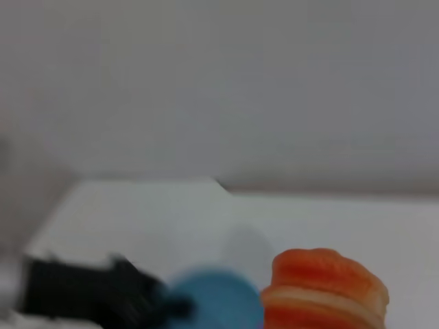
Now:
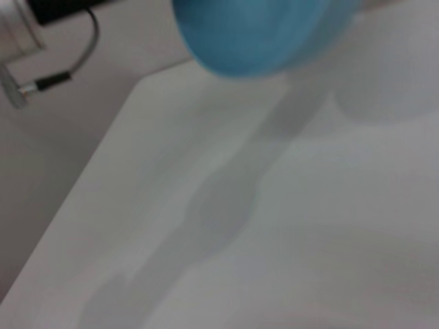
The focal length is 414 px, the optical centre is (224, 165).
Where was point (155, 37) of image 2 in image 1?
[105, 159]
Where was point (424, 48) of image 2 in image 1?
[314, 234]
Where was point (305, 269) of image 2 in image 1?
out of view
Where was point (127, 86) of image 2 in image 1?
[70, 189]
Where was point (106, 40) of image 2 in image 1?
[59, 153]
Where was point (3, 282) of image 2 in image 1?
out of view
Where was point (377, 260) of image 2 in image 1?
out of view
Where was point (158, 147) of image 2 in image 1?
[93, 261]
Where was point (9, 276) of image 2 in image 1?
out of view
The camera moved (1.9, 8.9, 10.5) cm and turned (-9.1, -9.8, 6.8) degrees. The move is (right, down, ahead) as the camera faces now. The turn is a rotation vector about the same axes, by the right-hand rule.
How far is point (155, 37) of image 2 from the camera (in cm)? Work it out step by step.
In image 1: (105, 159)
Lens distortion: small
With the camera's turn undone = (105, 159) rotated by (9.1, 9.8, -6.8) degrees = (174, 104)
Shift in y = 104 − 37 = 67 px
Pixels from centre = 104 − 165 = -61 px
Depth = (focal length × move down − pixels from centre × move ahead) ÷ shift = (414 × 8.9 − (-61) × 10.5) ÷ 67 = (3684.6 − (-640.5)) ÷ 67 = 4325.1 ÷ 67 = 64.6 cm
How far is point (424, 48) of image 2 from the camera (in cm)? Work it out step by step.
In image 1: (314, 234)
Lens distortion: small
With the camera's turn undone = (314, 234) rotated by (9.1, 9.8, -6.8) degrees = (394, 154)
Shift in y = 154 − 48 = 106 px
Pixels from centre = 154 − 165 = -11 px
Depth = (focal length × move down − pixels from centre × move ahead) ÷ shift = (414 × 8.9 − (-11) × 10.5) ÷ 106 = (3684.6 − (-115.5)) ÷ 106 = 3800.1 ÷ 106 = 35.9 cm
